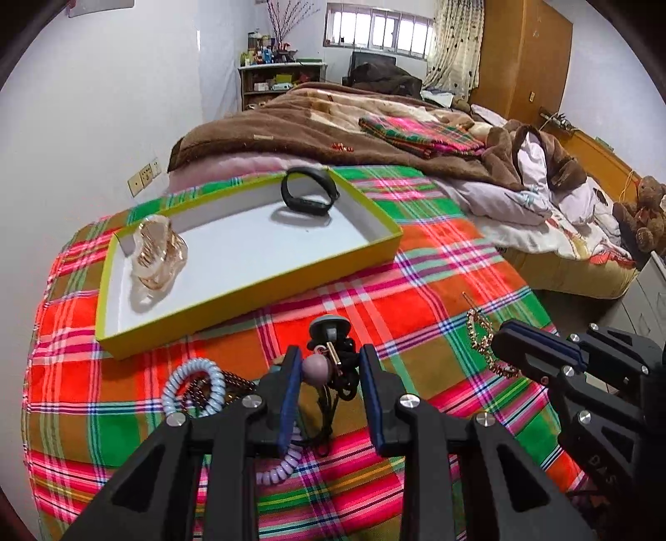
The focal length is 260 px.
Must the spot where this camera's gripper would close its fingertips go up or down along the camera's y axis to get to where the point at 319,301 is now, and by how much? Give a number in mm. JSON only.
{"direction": "up", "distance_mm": 23}

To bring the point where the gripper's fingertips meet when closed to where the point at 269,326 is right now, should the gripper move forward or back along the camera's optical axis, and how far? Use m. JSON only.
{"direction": "forward", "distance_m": 0.059}

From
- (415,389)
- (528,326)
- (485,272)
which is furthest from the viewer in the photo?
(485,272)

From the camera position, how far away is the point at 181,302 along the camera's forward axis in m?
0.196

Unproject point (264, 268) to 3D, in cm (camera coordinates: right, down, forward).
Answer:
(-5.8, -1.6, 22.7)

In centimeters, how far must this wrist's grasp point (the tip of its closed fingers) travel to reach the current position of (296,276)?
7.8

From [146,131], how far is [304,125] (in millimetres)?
921

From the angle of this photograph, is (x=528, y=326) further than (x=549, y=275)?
No

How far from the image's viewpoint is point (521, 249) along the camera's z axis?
20.53 inches

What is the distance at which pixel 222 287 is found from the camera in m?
0.210

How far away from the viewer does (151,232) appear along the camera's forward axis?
8.12 inches

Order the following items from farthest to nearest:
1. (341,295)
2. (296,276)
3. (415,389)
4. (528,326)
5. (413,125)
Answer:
(413,125)
(341,295)
(296,276)
(415,389)
(528,326)

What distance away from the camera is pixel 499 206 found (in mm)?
492

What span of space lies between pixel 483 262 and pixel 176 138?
1.547 m

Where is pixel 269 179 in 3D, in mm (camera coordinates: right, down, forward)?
(-70, -127, 279)

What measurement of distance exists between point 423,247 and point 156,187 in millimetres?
1323

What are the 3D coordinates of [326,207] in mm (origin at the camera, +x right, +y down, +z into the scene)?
(-2, -88, 276)

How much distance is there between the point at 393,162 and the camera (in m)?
0.479

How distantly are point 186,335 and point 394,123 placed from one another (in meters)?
0.841

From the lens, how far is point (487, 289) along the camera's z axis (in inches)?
8.90

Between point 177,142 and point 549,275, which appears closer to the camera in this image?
point 177,142

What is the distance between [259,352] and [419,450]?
14.2 cm

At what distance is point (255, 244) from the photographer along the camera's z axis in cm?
24.7

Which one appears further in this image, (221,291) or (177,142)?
(177,142)

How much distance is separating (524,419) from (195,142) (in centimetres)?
65.9

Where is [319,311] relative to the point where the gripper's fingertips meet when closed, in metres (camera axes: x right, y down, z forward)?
(-0.007, -0.015, 0.072)

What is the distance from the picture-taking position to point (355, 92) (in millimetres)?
1348
